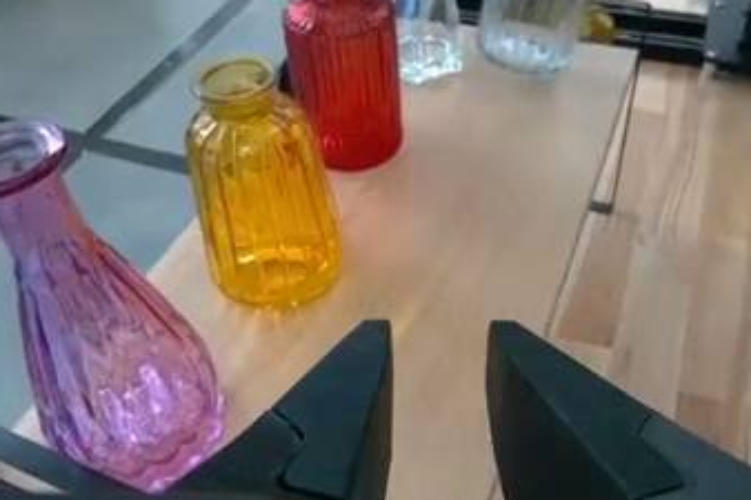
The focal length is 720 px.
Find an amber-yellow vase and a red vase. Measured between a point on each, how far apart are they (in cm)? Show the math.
Amber-yellow vase: pixel (252, 147), depth ≈ 29.2 cm
Red vase: pixel (341, 21), depth ≈ 35.7 cm
Difference across the image ≈ 7.7 cm
Depth difference = 35.7 − 29.2 = 6.5 cm
Total distance = √(difference across the image² + depth difference²) = √(7.7² + 6.5²) = 10.1 cm
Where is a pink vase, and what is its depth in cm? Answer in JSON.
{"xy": [127, 398], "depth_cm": 24.9}
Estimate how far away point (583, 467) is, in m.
0.069
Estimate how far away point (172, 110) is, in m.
2.370
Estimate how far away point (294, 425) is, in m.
0.072
